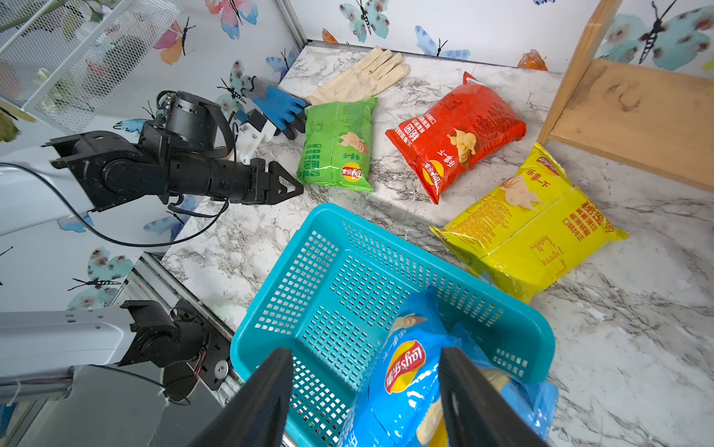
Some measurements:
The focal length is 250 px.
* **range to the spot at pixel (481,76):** 536 mm
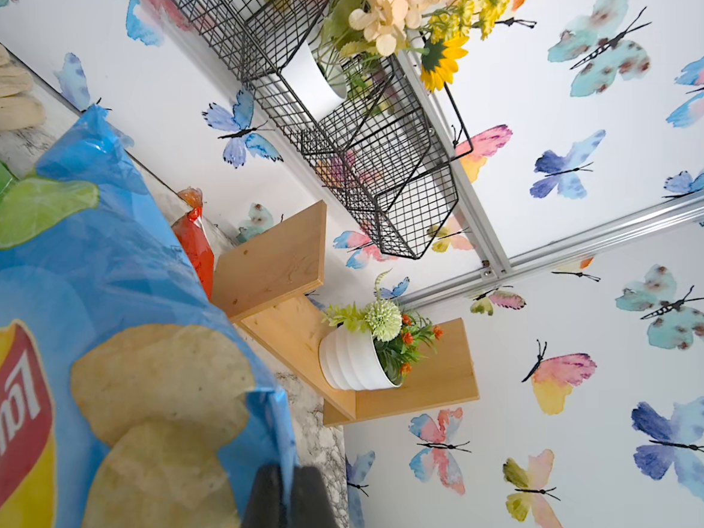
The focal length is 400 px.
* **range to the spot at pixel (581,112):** 657 mm
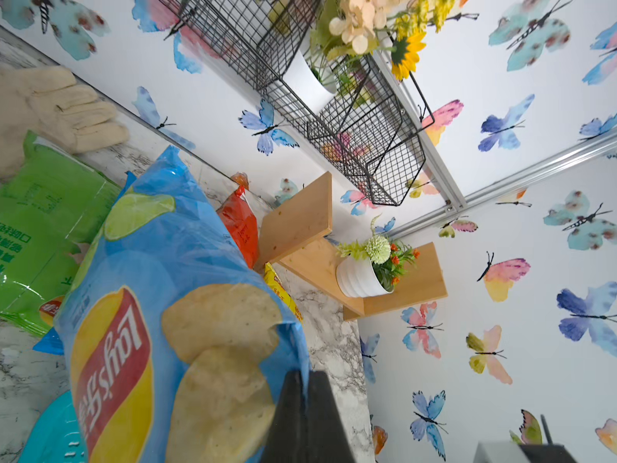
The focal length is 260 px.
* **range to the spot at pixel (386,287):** 658 mm
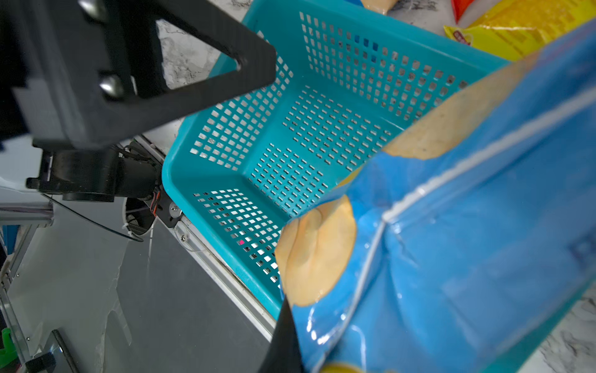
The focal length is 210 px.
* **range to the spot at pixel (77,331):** 431 mm
